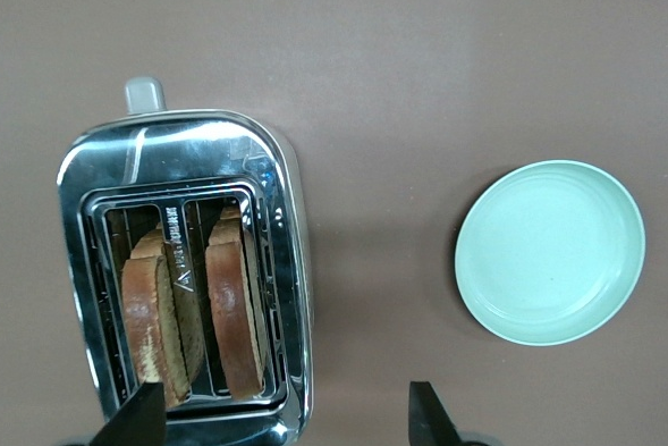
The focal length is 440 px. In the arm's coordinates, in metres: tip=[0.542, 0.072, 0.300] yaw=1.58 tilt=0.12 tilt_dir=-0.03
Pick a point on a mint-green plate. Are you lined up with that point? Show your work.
Mint-green plate: at (549, 252)
Spot straight below the gripper: (300, 279)
Error right in the image ≈ 0.260 m
Error up in the image ≈ -0.035 m, after correcting for the viewing angle (in raw pixels, the point is above the landing spot)
Image right, in the arm's axes = (cos(yaw), sin(yaw)) = (cos(1.58), sin(1.58)) = (-0.009, 1.000)
Image up, in the arm's axes = (-sin(yaw), cos(yaw)) = (-1.000, -0.009)
Move = error right × image right + error up × image up = 0.260 × (-0.009, 1.000) + (-0.035) × (-1.000, -0.009) = (0.033, 0.260) m
New position = tip + move = (0.542, 0.072) + (0.033, 0.260) = (0.575, 0.332) m
Distance to move = √(0.033² + 0.260²) = 0.262 m
Lined up (within 0.02 m)? 0.262 ≥ 0.02, so no
